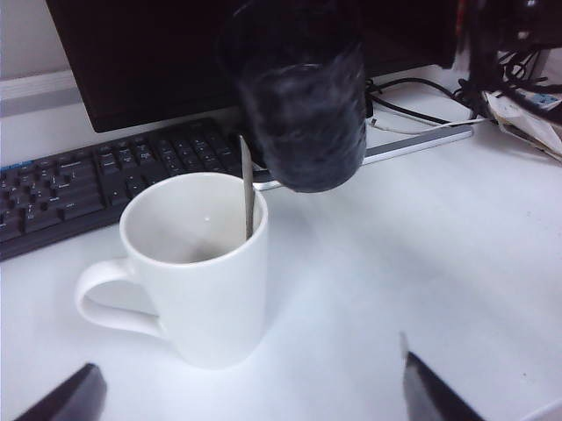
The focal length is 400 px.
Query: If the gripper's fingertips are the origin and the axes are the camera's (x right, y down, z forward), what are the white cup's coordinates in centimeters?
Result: (-3.8, -1.0, 11.1)
